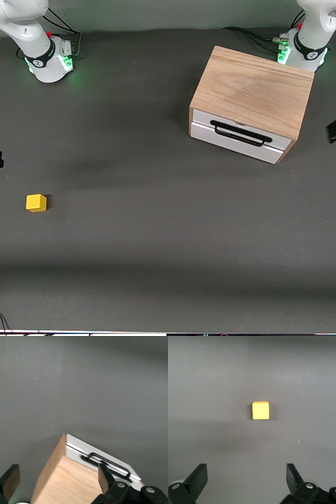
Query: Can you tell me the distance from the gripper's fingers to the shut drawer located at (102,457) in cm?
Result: 31.2
